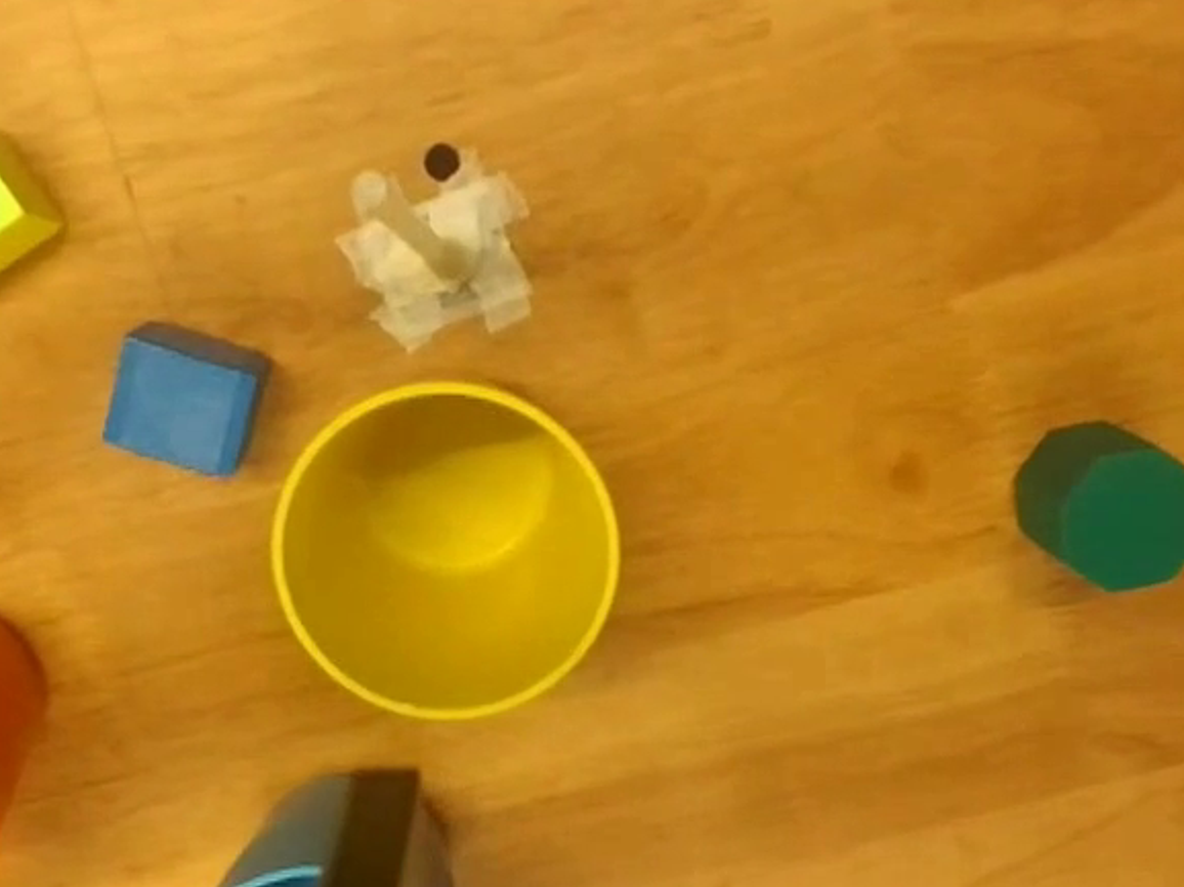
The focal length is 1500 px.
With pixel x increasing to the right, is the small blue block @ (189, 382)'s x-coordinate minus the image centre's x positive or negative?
negative

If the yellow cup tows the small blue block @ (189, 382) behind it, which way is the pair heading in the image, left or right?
right

